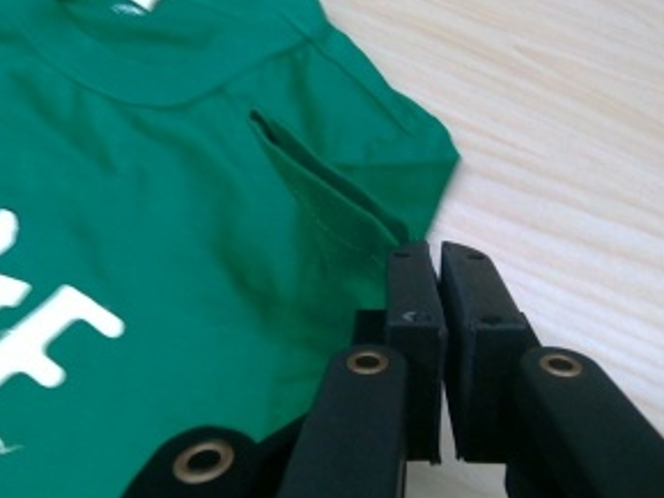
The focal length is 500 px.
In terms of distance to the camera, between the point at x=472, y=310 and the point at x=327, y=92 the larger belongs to the point at x=327, y=92.
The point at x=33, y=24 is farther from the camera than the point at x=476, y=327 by 0.146 m.
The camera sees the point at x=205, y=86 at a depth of 0.204 m.
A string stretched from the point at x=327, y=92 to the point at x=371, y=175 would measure 0.042 m.
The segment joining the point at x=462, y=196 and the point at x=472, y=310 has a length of 0.117 m.
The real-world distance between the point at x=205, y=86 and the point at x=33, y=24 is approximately 0.080 m.
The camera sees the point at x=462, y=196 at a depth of 0.186 m.
